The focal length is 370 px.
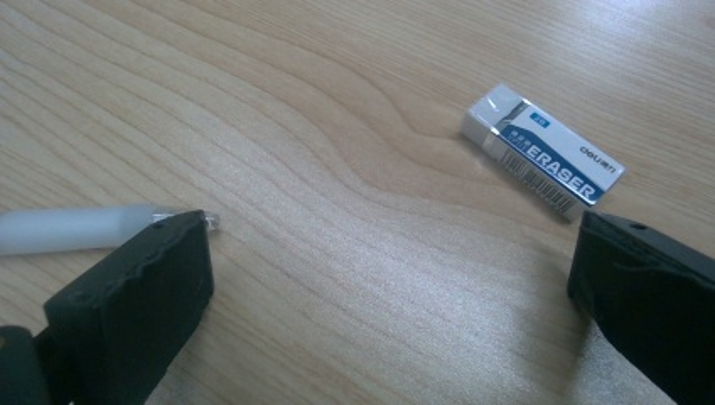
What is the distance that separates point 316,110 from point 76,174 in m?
0.078

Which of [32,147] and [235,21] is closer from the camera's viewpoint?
[32,147]

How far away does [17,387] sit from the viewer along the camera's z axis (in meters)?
0.043

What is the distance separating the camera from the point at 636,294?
6.7 cm

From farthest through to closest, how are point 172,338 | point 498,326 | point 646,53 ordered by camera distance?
point 646,53 → point 498,326 → point 172,338

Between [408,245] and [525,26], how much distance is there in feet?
0.340

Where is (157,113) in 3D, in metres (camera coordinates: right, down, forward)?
(-0.068, -0.030, 0.124)

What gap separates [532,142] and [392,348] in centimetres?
7.0

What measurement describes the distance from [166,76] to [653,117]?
170 millimetres

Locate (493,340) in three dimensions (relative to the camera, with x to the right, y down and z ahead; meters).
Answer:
(0.034, 0.035, 0.092)

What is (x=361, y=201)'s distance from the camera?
10.9 centimetres

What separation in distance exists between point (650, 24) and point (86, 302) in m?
0.197

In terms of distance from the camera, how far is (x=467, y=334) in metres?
0.093

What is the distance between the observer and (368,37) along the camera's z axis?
140 mm

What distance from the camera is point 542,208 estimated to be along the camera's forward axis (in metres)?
0.108

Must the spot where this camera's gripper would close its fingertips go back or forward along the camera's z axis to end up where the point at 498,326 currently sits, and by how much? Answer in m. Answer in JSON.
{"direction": "back", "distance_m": 0.019}

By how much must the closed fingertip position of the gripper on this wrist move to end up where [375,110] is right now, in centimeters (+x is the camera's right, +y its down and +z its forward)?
(-0.3, -3.7, 1.2)

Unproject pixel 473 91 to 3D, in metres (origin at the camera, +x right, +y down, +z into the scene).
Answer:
(0.040, -0.038, 0.127)

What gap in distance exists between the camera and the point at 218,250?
10.2 centimetres

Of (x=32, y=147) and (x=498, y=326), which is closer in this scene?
(x=498, y=326)

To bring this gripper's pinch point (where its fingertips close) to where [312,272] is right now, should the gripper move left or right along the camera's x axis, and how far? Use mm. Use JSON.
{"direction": "left", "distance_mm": 21}

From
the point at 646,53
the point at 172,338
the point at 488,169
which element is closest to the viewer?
the point at 172,338

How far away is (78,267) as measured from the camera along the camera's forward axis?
10.0cm

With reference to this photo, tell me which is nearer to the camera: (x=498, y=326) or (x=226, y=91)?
(x=498, y=326)

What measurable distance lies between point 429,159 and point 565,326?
5.9 cm

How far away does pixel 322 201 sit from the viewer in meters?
0.109

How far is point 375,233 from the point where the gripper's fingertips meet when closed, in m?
0.009
